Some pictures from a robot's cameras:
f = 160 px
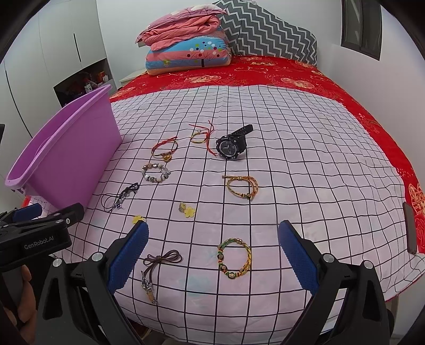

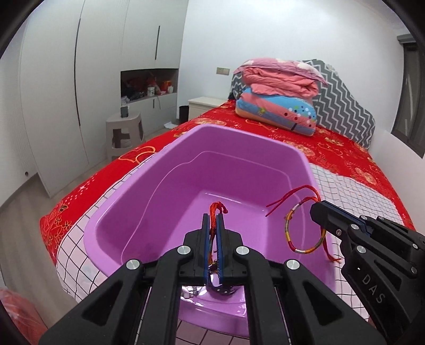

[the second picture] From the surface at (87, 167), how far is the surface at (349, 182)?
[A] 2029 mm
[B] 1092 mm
[A] 2029 mm
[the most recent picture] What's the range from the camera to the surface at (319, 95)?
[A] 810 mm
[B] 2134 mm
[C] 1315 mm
[C] 1315 mm
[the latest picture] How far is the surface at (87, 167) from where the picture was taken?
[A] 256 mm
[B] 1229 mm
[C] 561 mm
[B] 1229 mm
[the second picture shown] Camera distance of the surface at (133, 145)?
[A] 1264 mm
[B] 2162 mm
[A] 1264 mm
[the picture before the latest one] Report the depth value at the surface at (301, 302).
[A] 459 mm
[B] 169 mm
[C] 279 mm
[B] 169 mm
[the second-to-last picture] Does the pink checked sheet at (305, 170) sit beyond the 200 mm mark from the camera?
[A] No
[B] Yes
[B] Yes
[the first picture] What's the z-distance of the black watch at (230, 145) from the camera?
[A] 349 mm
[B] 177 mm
[A] 349 mm
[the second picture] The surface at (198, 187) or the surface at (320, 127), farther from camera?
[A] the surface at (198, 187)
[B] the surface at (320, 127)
[B] the surface at (320, 127)
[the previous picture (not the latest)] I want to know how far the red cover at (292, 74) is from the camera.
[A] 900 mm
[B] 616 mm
[A] 900 mm
